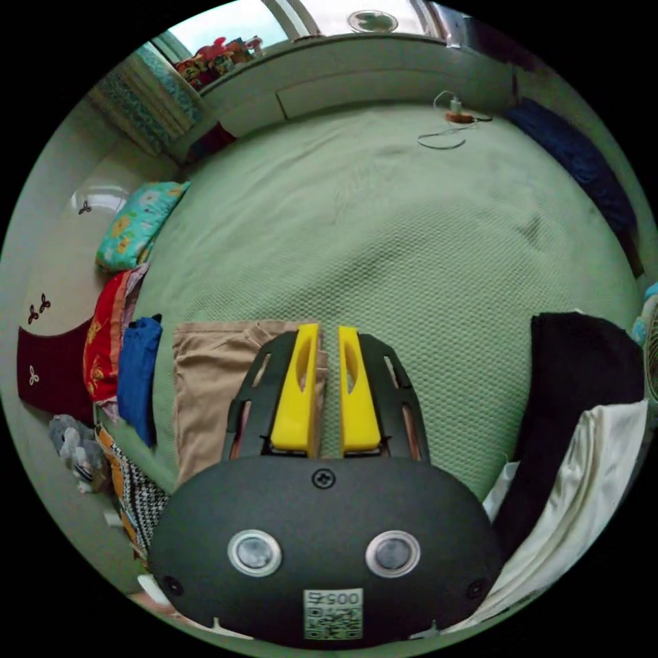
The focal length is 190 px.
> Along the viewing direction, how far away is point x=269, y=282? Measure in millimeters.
305mm, roughly.
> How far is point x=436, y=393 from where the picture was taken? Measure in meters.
Somewhere near 0.197m.
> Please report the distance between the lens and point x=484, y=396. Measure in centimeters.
17.4cm, roughly.
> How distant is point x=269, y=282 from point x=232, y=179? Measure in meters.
I get 0.579m.
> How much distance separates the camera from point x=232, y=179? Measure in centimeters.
51.0cm or so.
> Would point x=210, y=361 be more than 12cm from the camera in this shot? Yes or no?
Yes.
